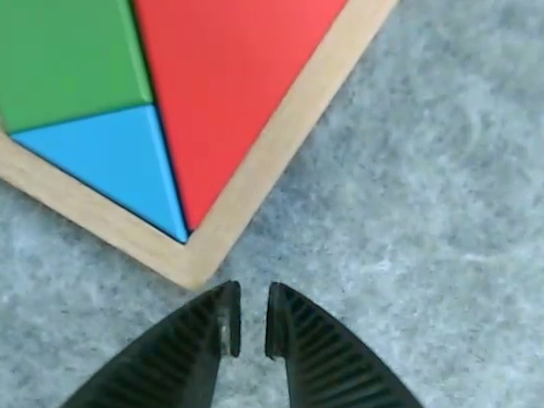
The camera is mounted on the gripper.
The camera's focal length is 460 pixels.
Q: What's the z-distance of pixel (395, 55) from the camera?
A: 0.117 metres
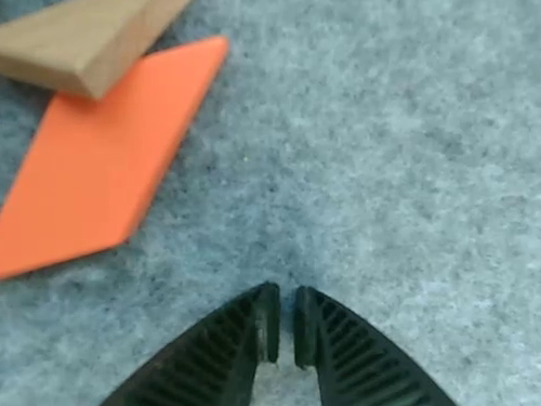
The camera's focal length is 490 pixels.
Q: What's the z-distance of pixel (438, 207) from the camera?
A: 0.112 metres
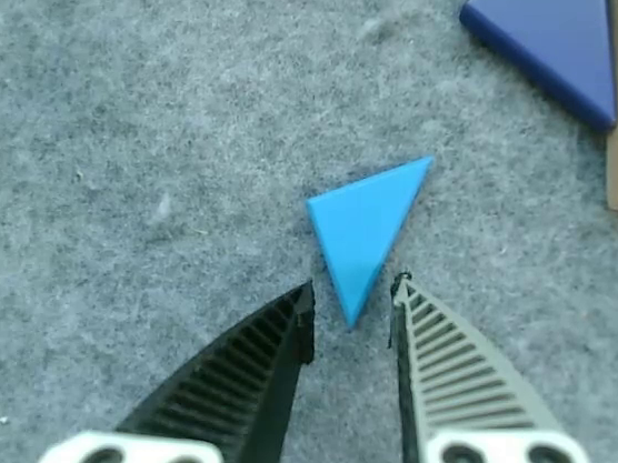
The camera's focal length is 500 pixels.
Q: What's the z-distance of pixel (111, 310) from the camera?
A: 0.146 metres
